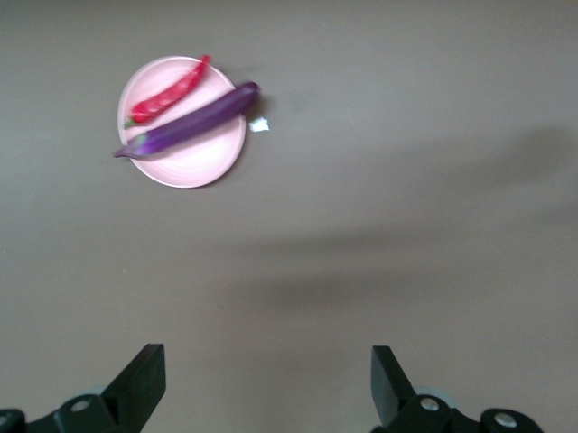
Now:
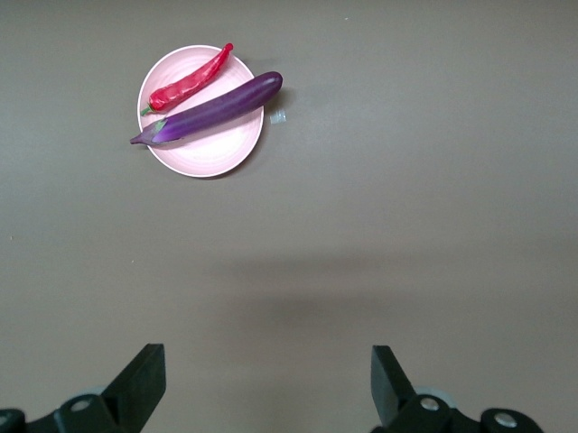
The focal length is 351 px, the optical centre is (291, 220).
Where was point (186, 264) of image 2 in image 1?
[176, 272]
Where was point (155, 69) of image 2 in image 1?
[135, 81]
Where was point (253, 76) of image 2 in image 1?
[231, 86]
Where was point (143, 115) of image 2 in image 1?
[125, 128]
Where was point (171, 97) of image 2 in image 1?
[152, 110]
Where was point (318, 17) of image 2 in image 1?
[294, 23]
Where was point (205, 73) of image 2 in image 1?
[184, 85]
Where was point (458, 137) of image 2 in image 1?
[438, 138]
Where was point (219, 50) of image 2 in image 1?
[197, 61]
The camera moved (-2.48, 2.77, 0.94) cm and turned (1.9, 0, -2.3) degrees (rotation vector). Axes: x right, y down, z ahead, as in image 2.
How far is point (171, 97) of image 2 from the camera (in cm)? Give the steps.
In image 1: (152, 110)
Lens distortion: small
With the camera's turn undone = (152, 110) rotated by (-1.9, 0, 2.3) degrees = (158, 117)
Shift in y = 117 − 97 = 20 px
Pixels from centre = 117 − 220 = -103 px
Depth = (focal length × move down − pixels from centre × move ahead) / shift = (351 × 2.77 − (-103) × 0.94) / 20 = (972.27 − (-96.82)) / 20 = 1069.09 / 20 = 53.5 cm
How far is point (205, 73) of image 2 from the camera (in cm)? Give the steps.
In image 1: (184, 85)
Lens distortion: small
With the camera's turn undone = (184, 85) rotated by (-1.9, 0, 2.3) degrees = (191, 94)
Shift in y = 94 − 73 = 21 px
Pixels from centre = 94 − 220 = -126 px
Depth = (focal length × move down − pixels from centre × move ahead) / shift = (351 × 2.77 − (-126) × 0.94) / 21 = (972.27 − (-118.44)) / 21 = 1090.71 / 21 = 51.9 cm
